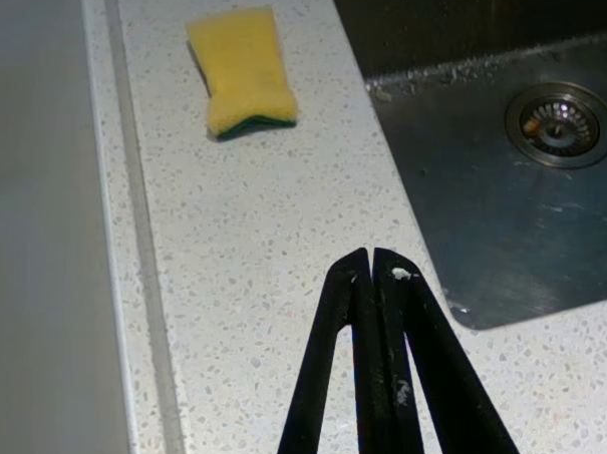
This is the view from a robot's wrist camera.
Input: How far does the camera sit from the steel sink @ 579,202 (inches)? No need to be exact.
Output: 26in from the camera.
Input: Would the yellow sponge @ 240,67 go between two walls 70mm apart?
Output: yep
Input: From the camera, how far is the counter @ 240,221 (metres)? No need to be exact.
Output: That's 0.38m.
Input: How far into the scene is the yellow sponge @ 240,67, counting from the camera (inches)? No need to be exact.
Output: It's 16in away.
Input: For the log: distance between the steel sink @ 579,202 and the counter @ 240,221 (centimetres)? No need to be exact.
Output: Around 41cm.
